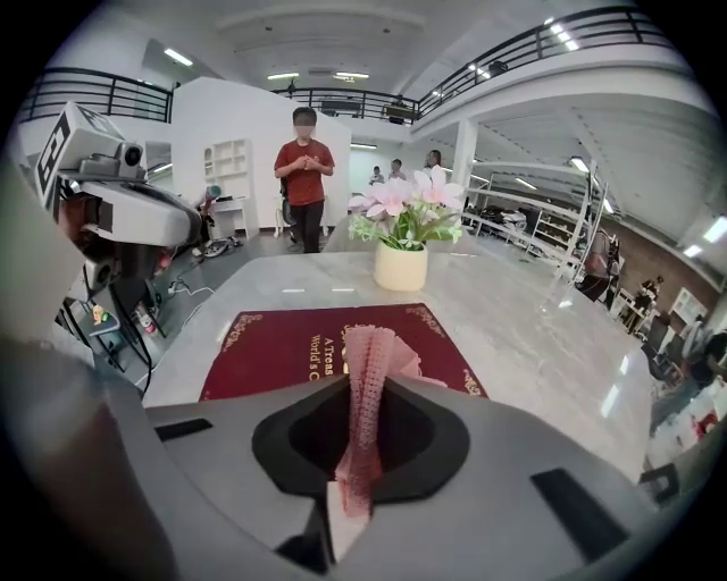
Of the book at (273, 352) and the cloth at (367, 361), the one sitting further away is the book.
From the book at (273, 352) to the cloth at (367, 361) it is 0.1 metres.
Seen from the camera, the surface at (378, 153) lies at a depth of 4.0 metres.
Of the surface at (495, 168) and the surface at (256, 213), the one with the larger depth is the surface at (256, 213).
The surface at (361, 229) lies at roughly 0.3 metres from the camera.
